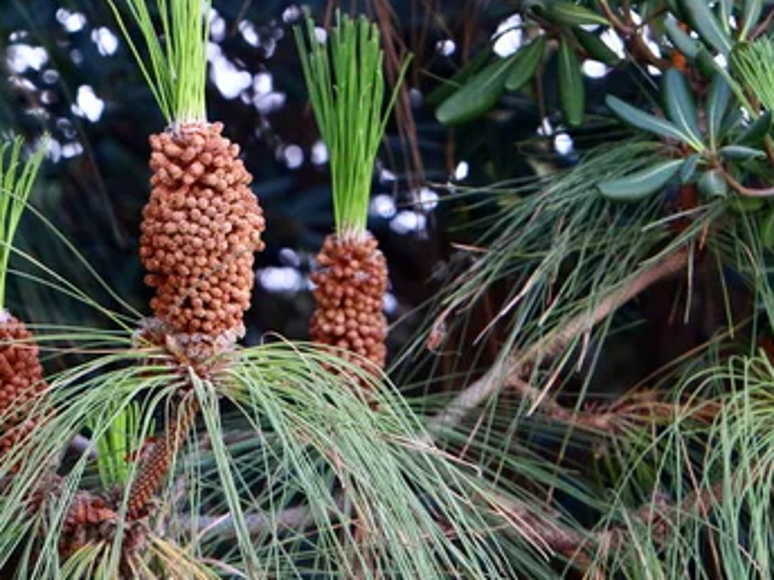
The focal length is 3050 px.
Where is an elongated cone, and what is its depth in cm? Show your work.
Pixel: (201, 234)
Endpoints: (196, 122), (205, 347)
Size in pixels = √((205 − 196)² + (347 − 122)²) = 225 px
Real size ≈ 8.3 cm
Depth = focal length × real size ÷ size in pixels = 3050 × 8.3 ÷ 225 = 112.5 cm
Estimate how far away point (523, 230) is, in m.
1.41
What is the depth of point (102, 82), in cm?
187.1
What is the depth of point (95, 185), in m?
1.87
